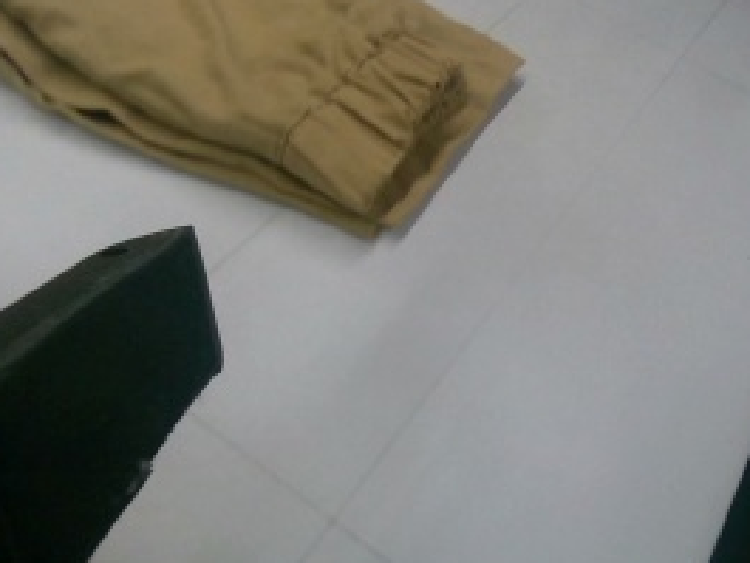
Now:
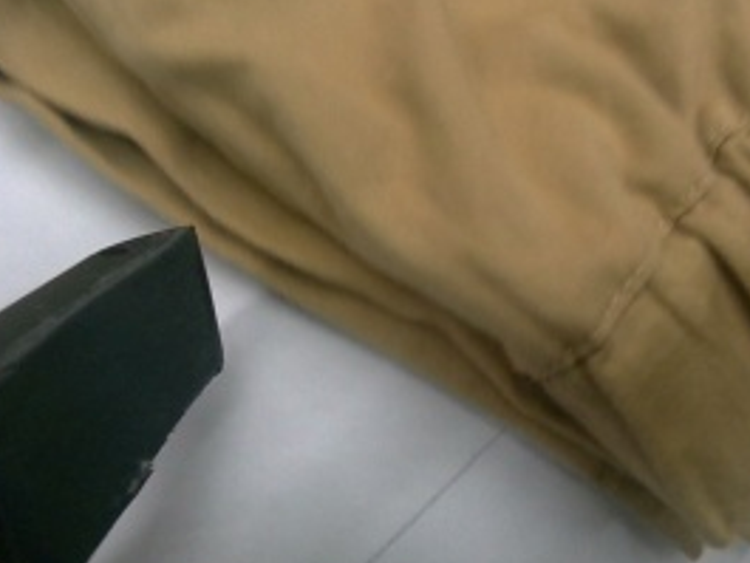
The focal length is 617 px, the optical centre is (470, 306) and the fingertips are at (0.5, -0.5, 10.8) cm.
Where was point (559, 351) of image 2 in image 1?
[277, 139]
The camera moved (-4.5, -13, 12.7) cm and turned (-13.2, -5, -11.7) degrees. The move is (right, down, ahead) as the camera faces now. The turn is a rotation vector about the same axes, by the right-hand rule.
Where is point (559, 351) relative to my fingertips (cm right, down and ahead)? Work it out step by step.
In image 1: (277, 139)
Lens distortion: small
Without the rotation = (277, 139) rotated by (13.2, 5, 11.7) degrees = (374, -55)
Shift in y = -55 - 351 = -406 px
Pixels from centre = -55 - 306 = -361 px
Depth = (focal length * move down - pixels from centre * move ahead) / shift = (617 * (-13) - (-361) * 12.7) / (-406) = (-8021 - (-4584.7)) / (-406) = -3436.3 / (-406) = 8.5 cm
Right of the camera = (x - centre x) * depth / focal length = (559 - 470) * 8.5 / 617 = 1.2 cm
Down from the camera = (y - centre y) * depth / focal length = (351 - 306) * 8.5 / 617 = 0.6 cm
Offset = (right, down, depth) - fingertips = (1.2, 0.6, 8.5) - (0.5, -0.5, 10.8) = (0.7, 1.1, -2.3) cm
Would closing now pinch that exact spot? maybe
